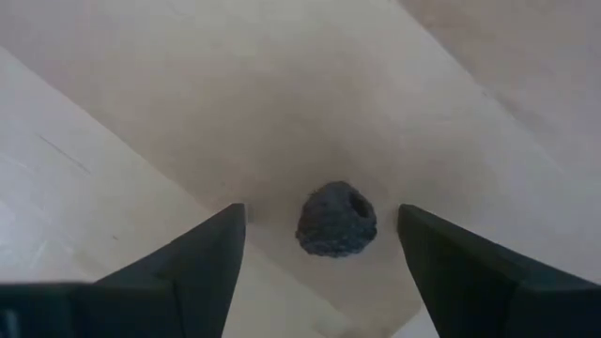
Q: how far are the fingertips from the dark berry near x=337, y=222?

0.4 inches

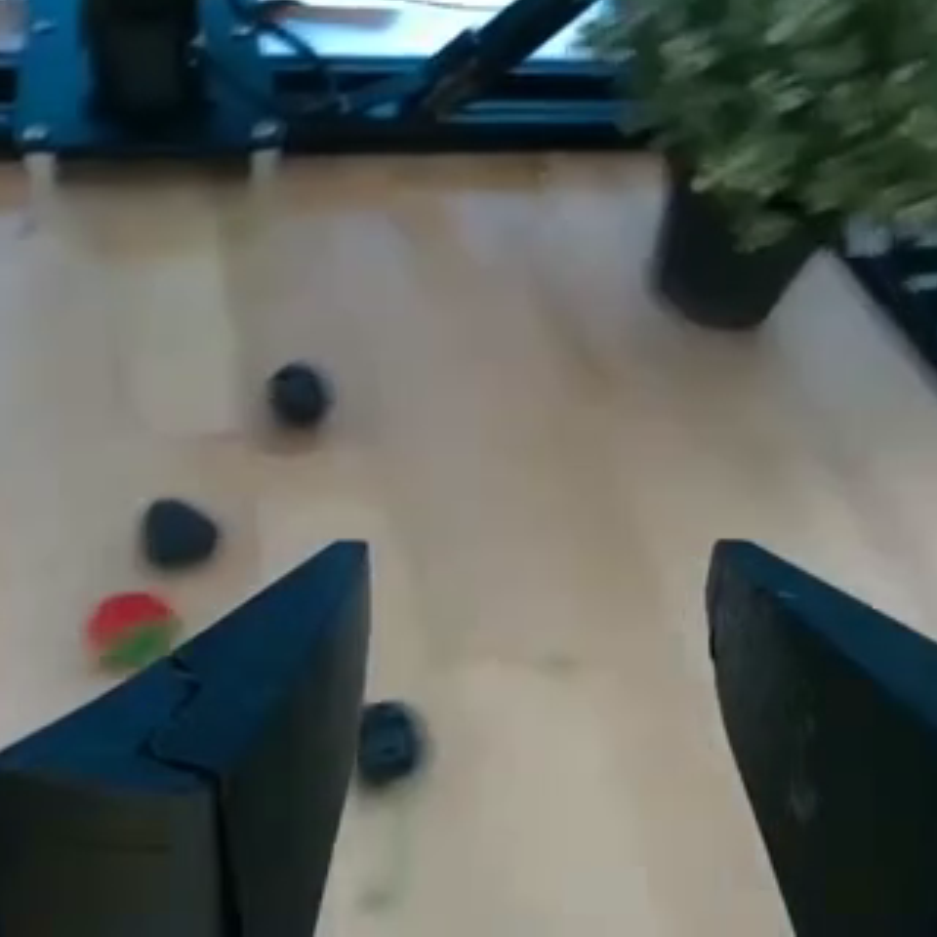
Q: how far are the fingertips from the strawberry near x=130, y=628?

8.8 inches

